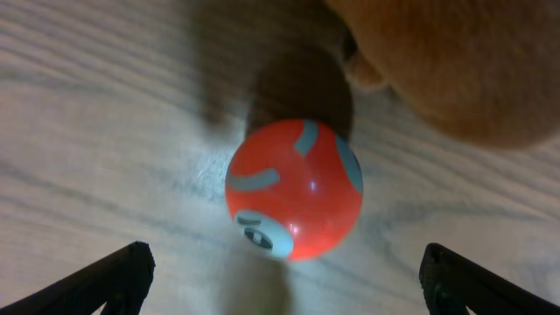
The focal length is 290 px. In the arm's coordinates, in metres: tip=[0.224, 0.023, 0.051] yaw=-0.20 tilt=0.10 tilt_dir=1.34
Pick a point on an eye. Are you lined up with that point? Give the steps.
Eye: pixel (263, 231)
Going straight down, the gripper lands at: (279, 243)
Error right in the picture ≈ -0.006 m
Error up in the picture ≈ 0.003 m
Picture right, in the arm's axes = (cos(yaw), sin(yaw)) = (cos(-0.20), sin(-0.20)) = (0.980, -0.199)
Picture up, in the arm's axes = (-sin(yaw), cos(yaw)) = (0.199, 0.980)
Move = error right × picture right + error up × picture up = -0.006 × (0.980, -0.199) + 0.003 × (0.199, 0.980) = (-0.005, 0.004) m
Goal = tip + move = (0.224, 0.023) + (-0.005, 0.004) = (0.219, 0.027) m
Distance to move = √((-0.005)² + 0.004²) = 0.006 m
Lined up (within 0.02 m)? 0.006 < 0.02, so yes
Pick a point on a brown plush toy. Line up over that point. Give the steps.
Brown plush toy: pixel (464, 53)
Going straight down, the gripper lands at: (279, 243)
Error right in the picture ≈ 0.044 m
Error up in the picture ≈ 0.065 m
Picture right, in the arm's axes = (cos(yaw), sin(yaw)) = (cos(-0.20), sin(-0.20)) = (0.980, -0.199)
Picture up, in the arm's axes = (-sin(yaw), cos(yaw)) = (0.199, 0.980)
Move = error right × picture right + error up × picture up = 0.044 × (0.980, -0.199) + 0.065 × (0.199, 0.980) = (0.056, 0.055) m
Goal = tip + move = (0.224, 0.023) + (0.056, 0.055) = (0.280, 0.078) m
Distance to move = √(0.056² + 0.055²) = 0.078 m
Lined up before the move (within 0.02 m)? 0.078 ≥ 0.02, so no
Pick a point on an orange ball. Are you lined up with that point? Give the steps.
Orange ball: pixel (294, 184)
Going straight down, the gripper lands at: (279, 243)
Error right in the picture ≈ 0.005 m
Error up in the picture ≈ 0.021 m
Picture right, in the arm's axes = (cos(yaw), sin(yaw)) = (cos(-0.20), sin(-0.20)) = (0.980, -0.199)
Picture up, in the arm's axes = (-sin(yaw), cos(yaw)) = (0.199, 0.980)
Move = error right × picture right + error up × picture up = 0.005 × (0.980, -0.199) + 0.021 × (0.199, 0.980) = (0.009, 0.020) m
Goal = tip + move = (0.224, 0.023) + (0.009, 0.020) = (0.233, 0.043) m
Distance to move = √(0.009² + 0.020²) = 0.022 m
Lined up (within 0.02 m)? 0.022 ≥ 0.02, so no
